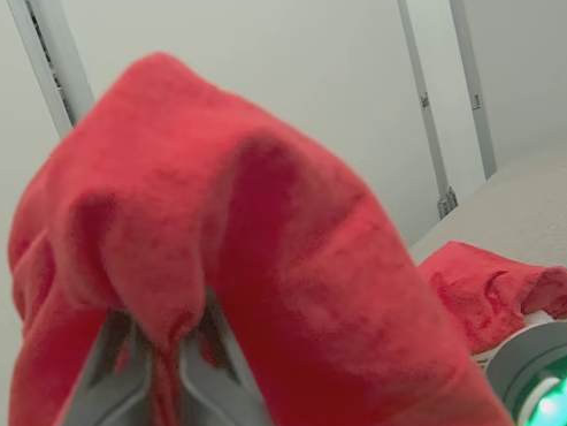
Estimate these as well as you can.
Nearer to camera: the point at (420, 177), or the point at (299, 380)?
point at (299, 380)
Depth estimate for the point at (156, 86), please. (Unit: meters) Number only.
0.098
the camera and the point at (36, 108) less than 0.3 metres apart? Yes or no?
no
